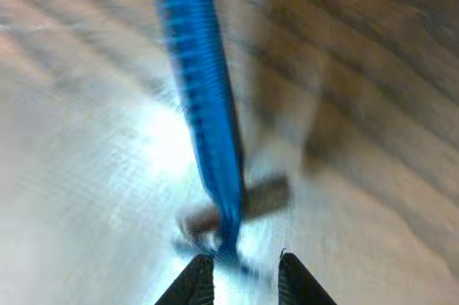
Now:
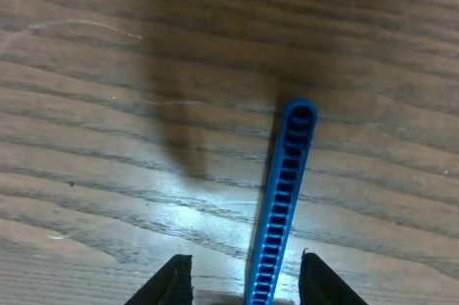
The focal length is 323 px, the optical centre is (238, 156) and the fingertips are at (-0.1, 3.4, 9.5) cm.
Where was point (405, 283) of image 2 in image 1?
[373, 230]
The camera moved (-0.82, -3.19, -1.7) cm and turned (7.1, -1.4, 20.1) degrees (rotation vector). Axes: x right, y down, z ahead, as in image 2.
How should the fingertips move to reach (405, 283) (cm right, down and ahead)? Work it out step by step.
Same point in image 1: (373, 230)
Lens distortion: small
Without the rotation = (373, 230) rotated by (-7.1, 1.4, -20.1) degrees = (411, 219)
Parallax in y = 219 - 283 = -64 px
Pixels from centre = 219 - 156 = 63 px
Depth = (focal length * move down - pixels from centre * move ahead) / parallax = (323 * (-3.19) - 63 * (-1.7)) / (-64) = (-1030.37 - (-107.1)) / (-64) = -923.27 / (-64) = 14.4 cm
Right of the camera = (x - centre x) * depth / focal length = (405 - 238) * 14.4 / 323 = 7.4 cm
Down from the camera = (y - centre y) * depth / focal length = (283 - 156) * 14.4 / 323 = 5.7 cm
From the fingertips = (right, down, depth) - fingertips = (7.4, 5.7, 14.4) - (-0.1, 3.4, 9.5) = (7.5, 2.3, 4.9) cm
Between the fingers? no
